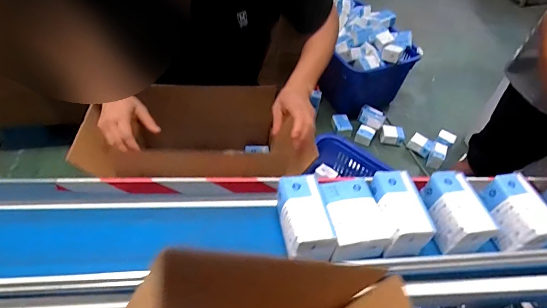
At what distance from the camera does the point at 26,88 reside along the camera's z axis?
60.16 inches

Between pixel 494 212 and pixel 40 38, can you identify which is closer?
pixel 494 212

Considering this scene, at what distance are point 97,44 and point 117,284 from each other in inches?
56.31

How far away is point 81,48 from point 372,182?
4.879ft

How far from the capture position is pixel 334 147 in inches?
58.27

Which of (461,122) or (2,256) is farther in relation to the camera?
(461,122)

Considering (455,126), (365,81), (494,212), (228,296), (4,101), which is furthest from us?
(455,126)

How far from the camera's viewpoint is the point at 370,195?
24.05 inches

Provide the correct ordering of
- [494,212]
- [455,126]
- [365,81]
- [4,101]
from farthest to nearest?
1. [455,126]
2. [365,81]
3. [4,101]
4. [494,212]

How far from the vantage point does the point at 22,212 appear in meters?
0.576

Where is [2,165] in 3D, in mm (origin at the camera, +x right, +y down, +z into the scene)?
(-1254, 55, 1656)

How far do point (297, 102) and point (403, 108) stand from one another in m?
1.613

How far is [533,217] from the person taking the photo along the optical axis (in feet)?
1.918

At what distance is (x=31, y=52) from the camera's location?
1.482m

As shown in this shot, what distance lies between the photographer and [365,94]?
191.4 centimetres

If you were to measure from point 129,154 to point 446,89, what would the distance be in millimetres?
2152

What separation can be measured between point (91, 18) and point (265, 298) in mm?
1459

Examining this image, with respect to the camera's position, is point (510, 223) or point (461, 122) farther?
point (461, 122)

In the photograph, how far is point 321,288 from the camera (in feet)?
1.869

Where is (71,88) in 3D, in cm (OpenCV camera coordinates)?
(-93.6, -30.4, 165.6)

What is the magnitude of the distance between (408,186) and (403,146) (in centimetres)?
142.3

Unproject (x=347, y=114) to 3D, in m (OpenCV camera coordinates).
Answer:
(0.411, -0.223, 1.994)

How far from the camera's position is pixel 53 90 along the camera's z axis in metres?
1.575
